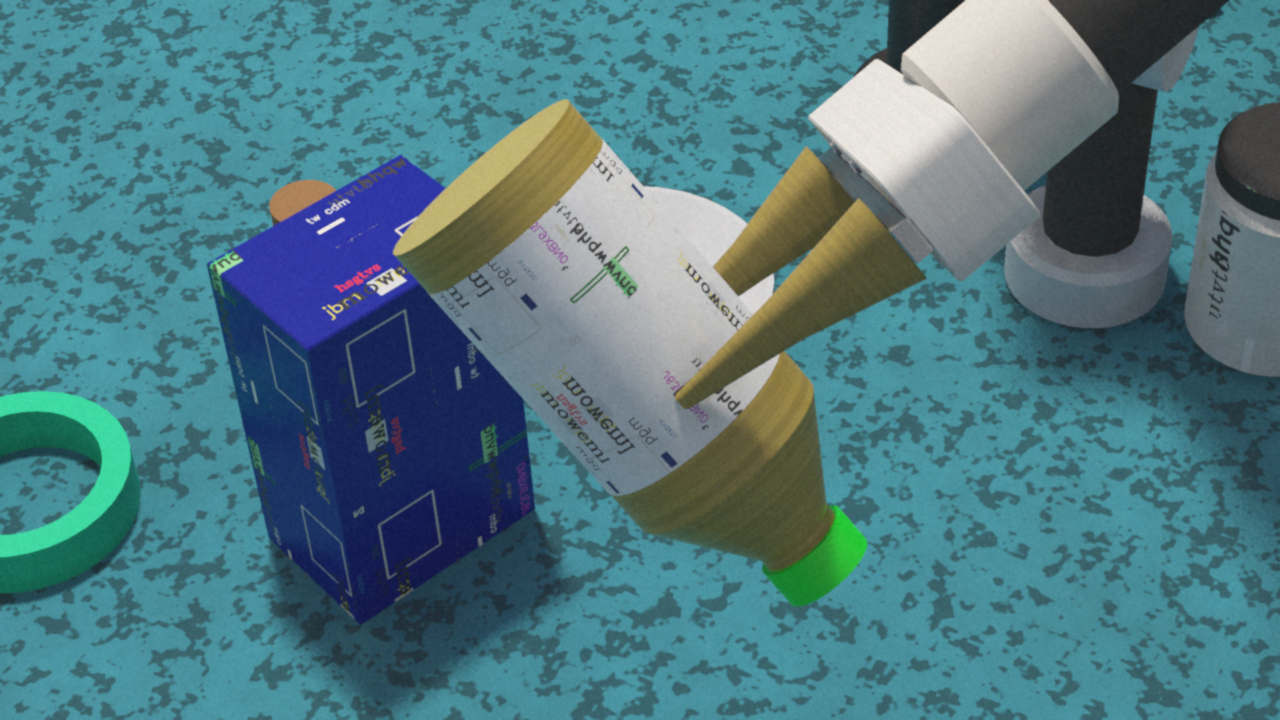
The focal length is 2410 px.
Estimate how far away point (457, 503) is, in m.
1.043
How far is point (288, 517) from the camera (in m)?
1.044
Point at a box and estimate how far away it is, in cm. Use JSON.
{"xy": [366, 398], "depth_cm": 96.5}
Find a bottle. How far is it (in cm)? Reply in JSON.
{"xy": [624, 346], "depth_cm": 67.0}
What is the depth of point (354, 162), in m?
1.267
